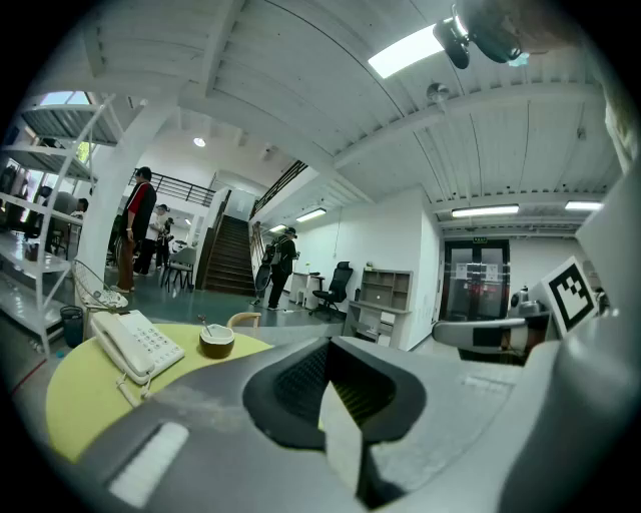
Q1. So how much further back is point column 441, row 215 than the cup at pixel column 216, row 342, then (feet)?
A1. 8.5 ft.

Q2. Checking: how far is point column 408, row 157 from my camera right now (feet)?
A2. 5.6 ft.

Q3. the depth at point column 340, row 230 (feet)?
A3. 11.0 ft.

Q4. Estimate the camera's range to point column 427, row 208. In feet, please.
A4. 7.7 ft.

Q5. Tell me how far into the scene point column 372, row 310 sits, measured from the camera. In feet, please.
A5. 6.8 ft.

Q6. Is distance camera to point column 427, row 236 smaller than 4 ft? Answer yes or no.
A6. No.

